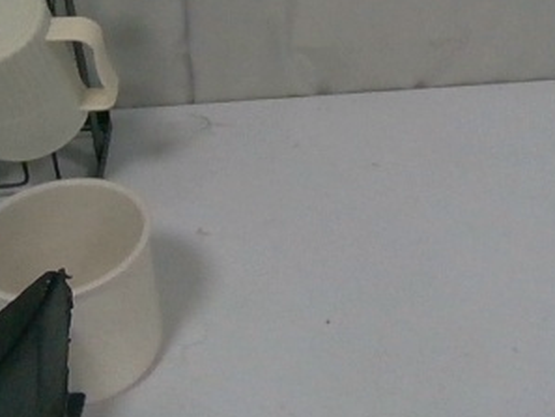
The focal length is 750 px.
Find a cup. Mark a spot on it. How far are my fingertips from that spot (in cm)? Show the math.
Where the fingertips would meet: at (341, 275), depth: about 10.0 cm
Cup: at (85, 229), depth: about 41.7 cm
Ahead = object depth - fingertip depth = 41.7 - 10.0 = 31.7 cm
Right of the fingertips: about -11.9 cm
Down from the fingertips: about 4.5 cm
Straight-line distance = sqrt(ahead^2 + right^2 + down^2) = sqrt(31.7^2 + (-11.9)^2 + 4.5^2) = 34.2 cm
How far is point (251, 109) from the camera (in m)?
0.654
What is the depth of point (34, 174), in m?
0.558
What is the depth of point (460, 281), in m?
0.465
